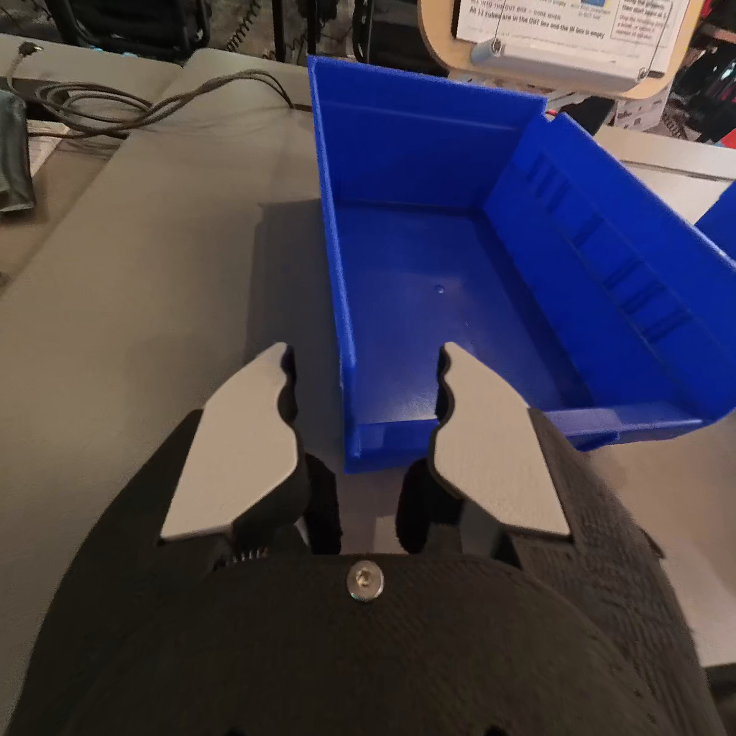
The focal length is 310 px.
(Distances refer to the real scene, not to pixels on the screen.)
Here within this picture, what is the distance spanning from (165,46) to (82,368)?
2.061m

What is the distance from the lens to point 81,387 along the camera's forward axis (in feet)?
0.575

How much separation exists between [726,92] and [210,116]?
3.789 meters

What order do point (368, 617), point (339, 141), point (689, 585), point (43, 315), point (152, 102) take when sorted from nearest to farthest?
point (368, 617) < point (689, 585) < point (43, 315) < point (339, 141) < point (152, 102)

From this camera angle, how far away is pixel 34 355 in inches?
7.13

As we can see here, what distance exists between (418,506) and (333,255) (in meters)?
0.135

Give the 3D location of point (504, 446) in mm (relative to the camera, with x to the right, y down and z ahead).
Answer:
(34, 20, 78)

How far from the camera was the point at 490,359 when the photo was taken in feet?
0.767

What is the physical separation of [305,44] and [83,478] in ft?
9.058

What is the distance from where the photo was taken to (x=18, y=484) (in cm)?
14.7

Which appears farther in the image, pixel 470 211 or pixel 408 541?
pixel 470 211

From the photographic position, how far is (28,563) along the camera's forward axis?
0.132 m

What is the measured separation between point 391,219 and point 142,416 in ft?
0.892

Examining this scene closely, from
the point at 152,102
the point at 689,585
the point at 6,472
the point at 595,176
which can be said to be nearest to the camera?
the point at 6,472

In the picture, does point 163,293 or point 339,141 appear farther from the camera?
point 339,141

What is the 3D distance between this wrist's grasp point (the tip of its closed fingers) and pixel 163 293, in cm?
17.0

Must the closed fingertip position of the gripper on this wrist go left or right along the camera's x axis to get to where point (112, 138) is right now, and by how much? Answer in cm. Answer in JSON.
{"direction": "left", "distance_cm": 30.5}

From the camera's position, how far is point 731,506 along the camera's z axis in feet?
0.656

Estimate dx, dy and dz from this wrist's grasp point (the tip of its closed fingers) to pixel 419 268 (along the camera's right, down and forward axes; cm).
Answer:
(4.7, -8.0, 13.4)

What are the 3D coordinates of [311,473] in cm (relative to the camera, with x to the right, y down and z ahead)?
(-3.1, 5.8, 17.0)

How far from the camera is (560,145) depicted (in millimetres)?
258

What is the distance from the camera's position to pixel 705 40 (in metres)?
1.761

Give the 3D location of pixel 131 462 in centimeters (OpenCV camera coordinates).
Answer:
(-12.2, 4.9, 16.0)

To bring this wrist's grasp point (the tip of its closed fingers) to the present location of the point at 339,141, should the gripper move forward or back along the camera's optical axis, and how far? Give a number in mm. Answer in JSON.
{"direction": "forward", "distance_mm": 133}

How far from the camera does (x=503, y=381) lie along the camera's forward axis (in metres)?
0.101

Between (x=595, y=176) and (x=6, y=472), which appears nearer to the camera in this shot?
(x=6, y=472)

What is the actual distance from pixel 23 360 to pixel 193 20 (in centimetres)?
211.8
